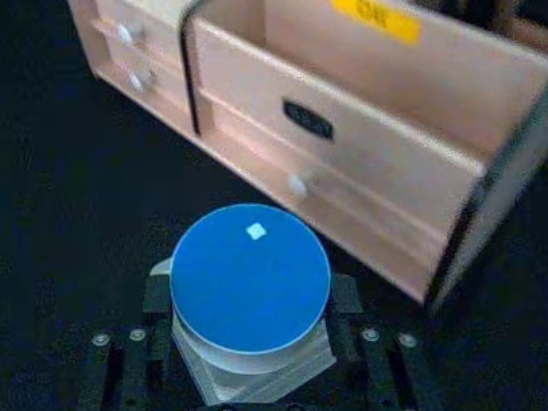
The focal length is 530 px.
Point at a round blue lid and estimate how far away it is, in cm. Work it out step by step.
Location: (230, 305)
Opposite edges: (171, 279), (329, 279)
Size in pixels = 329 - 171 = 158 px
Physical size ~ 4.5 cm
Distance from the camera = focal length * physical size / size in pixels = 530 * 4.5 / 158 = 15.1 cm
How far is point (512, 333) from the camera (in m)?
0.240
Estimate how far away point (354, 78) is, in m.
0.298
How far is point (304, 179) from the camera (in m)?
0.289
